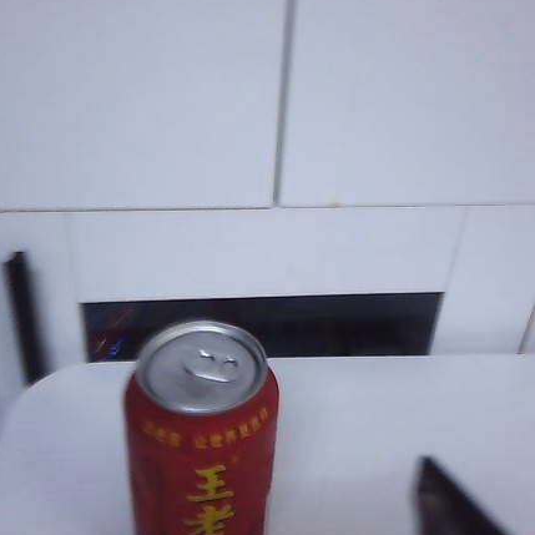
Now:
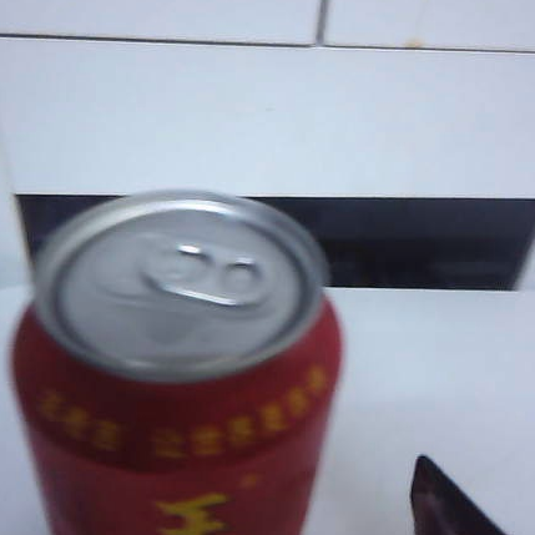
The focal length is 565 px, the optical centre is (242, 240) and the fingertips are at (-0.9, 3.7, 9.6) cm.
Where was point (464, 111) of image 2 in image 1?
[373, 241]
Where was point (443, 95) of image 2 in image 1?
[358, 232]
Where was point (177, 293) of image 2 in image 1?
[200, 376]
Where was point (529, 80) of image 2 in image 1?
[412, 221]
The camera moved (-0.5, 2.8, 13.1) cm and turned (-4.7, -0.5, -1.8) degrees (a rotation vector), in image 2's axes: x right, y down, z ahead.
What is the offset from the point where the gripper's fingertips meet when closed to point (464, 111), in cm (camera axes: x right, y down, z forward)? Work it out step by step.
Match in image 1: (373, 241)
Lens distortion: small
With the camera's turn undone = (373, 241) rotated by (4.7, 0.5, 1.8) degrees = (379, 199)
Parallax in y = 199 - 111 = 88 px
Pixels from centre = 199 - 240 = -41 px
Depth = (focal length * move down - pixels from centre * move ahead) / parallax = (565 * 2.8 - (-41) * 13.1) / 88 = (1582 - (-537.1)) / 88 = 2119.1 / 88 = 24.1 cm
Right of the camera = (x - centre x) * depth / focal length = (464 - 242) * 24.1 / 565 = 9.5 cm
Down from the camera = (y - centre y) * depth / focal length = (111 - 240) * 24.1 / 565 = -5.5 cm
From the fingertips = (right, down, depth) - fingertips = (9.5, -5.5, 24.1) - (-0.9, 3.7, 9.6) = (10.4, -9.2, 14.5) cm
Between the fingers? no
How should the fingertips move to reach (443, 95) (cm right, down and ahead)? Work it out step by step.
Match in image 1: (358, 232)
Lens distortion: small
With the camera's turn undone = (358, 232) rotated by (4.7, 0.5, 1.8) degrees = (365, 189)
Parallax in y = 189 - 95 = 94 px
Pixels from centre = 189 - 240 = -51 px
Depth = (focal length * move down - pixels from centre * move ahead) / parallax = (565 * 2.8 - (-51) * 13.1) / 94 = (1582 - (-668.1)) / 94 = 2250.1 / 94 = 23.9 cm
Right of the camera = (x - centre x) * depth / focal length = (443 - 242) * 23.9 / 565 = 8.5 cm
Down from the camera = (y - centre y) * depth / focal length = (95 - 240) * 23.9 / 565 = -6.1 cm
From the fingertips = (right, down, depth) - fingertips = (8.5, -6.1, 23.9) - (-0.9, 3.7, 9.6) = (9.4, -9.8, 14.3) cm
Between the fingers? no
